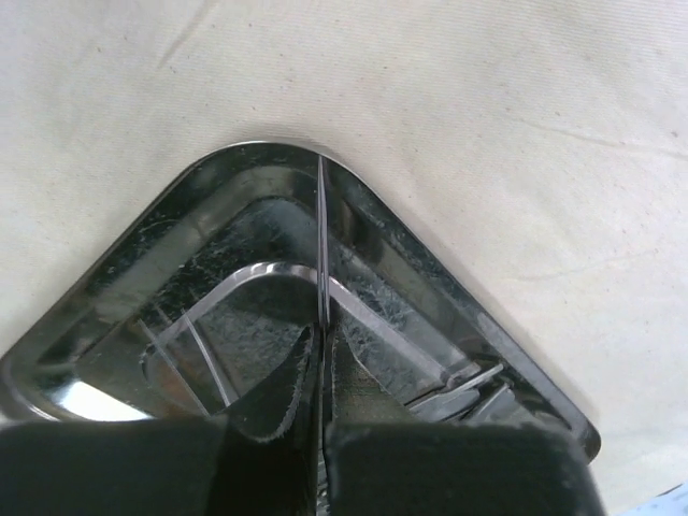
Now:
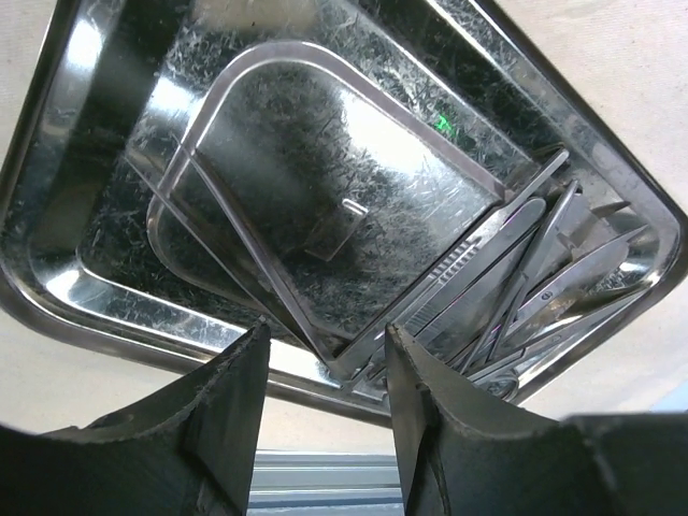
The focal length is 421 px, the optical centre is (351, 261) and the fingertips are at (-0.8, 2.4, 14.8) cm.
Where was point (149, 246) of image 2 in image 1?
[139, 372]
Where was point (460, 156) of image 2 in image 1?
[415, 352]
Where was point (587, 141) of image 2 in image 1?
[519, 359]
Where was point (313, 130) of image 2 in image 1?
[298, 321]
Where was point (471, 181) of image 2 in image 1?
[422, 369]
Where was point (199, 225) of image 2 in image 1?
[183, 366]
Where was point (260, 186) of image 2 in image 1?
[245, 349]
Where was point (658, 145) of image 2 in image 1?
[578, 366]
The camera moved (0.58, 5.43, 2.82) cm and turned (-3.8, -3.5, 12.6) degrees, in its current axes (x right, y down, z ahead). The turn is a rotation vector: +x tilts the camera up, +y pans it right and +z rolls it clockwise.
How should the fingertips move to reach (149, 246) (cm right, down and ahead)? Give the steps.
Same point in image 1: (139, 372)
Lens distortion: small
With the camera's turn undone = (139, 372) rotated by (3.8, 3.5, -12.6) degrees = (198, 379)
Parallax in y = 379 − 246 = 133 px
Pixels from centre = 379 − 261 = 118 px
Depth = (focal length × move down − pixels from centre × move ahead) ÷ parallax = (421 × 5.43 − 118 × 2.82) ÷ 133 = (2286.03 − 332.76) ÷ 133 = 1953.27 ÷ 133 = 14.7 cm
Right of the camera = (x − centre x) × depth ÷ focal length = (149 − 351) × 14.7 ÷ 421 = -7.1 cm
Down from the camera = (y − centre y) × depth ÷ focal length = (246 − 261) × 14.7 ÷ 421 = -0.5 cm
Offset = (right, down, depth) − fingertips = (-7.1, -0.5, 14.7) − (-0.8, 2.4, 14.8) = (-6.3, -2.9, -0.1) cm
Between the fingers? no
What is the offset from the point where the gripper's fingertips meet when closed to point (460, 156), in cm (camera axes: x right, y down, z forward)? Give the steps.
Same point in image 1: (415, 352)
Lens distortion: small
With the camera's turn undone = (415, 352) rotated by (3.8, 3.5, -12.6) degrees = (456, 305)
Parallax in y = 305 − 156 = 149 px
Pixels from centre = 305 − 261 = 44 px
Depth = (focal length × move down − pixels from centre × move ahead) ÷ parallax = (421 × 5.43 − 44 × 2.82) ÷ 149 = (2286.03 − 124.08) ÷ 149 = 2161.95 ÷ 149 = 14.5 cm
Right of the camera = (x − centre x) × depth ÷ focal length = (460 − 351) × 14.5 ÷ 421 = 3.8 cm
Down from the camera = (y − centre y) × depth ÷ focal length = (156 − 261) × 14.5 ÷ 421 = -3.6 cm
Offset = (right, down, depth) − fingertips = (3.8, -3.6, 14.5) − (-0.8, 2.4, 14.8) = (4.6, -6.0, -0.3) cm
Between the fingers? no
